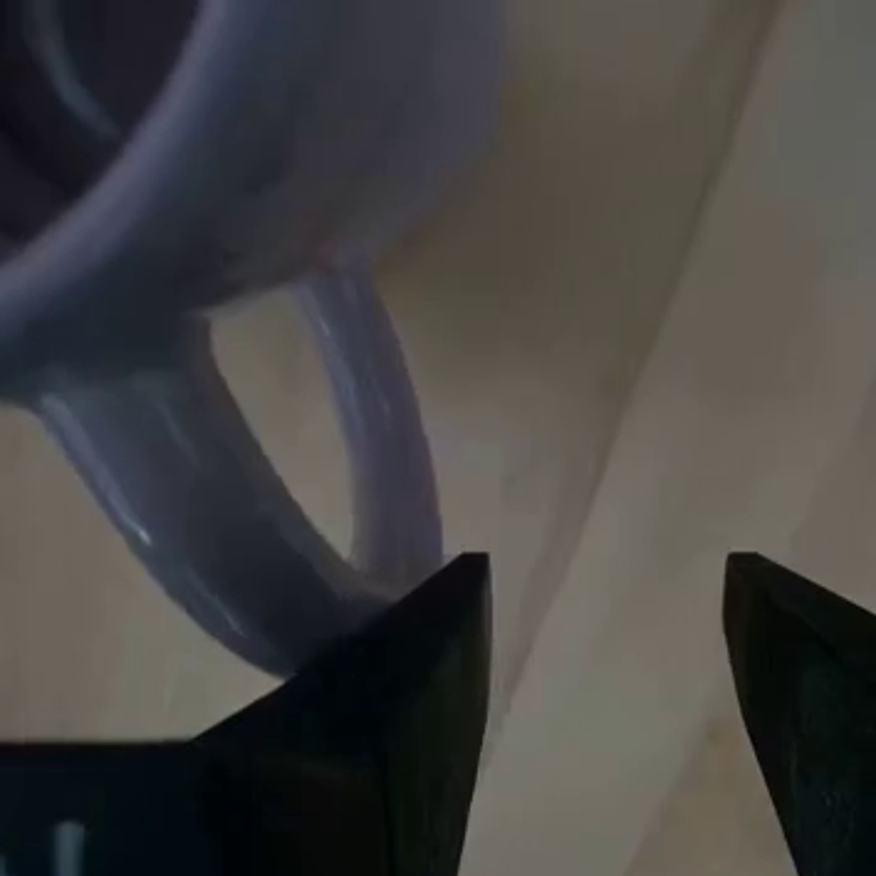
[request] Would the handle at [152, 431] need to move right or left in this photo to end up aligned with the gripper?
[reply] right
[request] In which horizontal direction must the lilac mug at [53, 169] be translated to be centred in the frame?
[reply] right
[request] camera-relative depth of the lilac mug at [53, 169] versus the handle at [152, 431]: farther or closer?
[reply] farther
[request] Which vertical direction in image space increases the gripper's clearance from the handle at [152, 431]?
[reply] down
